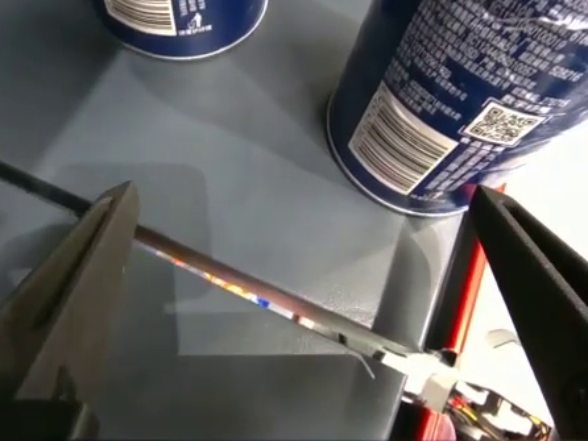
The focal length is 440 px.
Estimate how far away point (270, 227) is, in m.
0.143
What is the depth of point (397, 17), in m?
0.101
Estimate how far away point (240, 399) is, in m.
0.126
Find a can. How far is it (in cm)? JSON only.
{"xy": [177, 15], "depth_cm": 14.4}
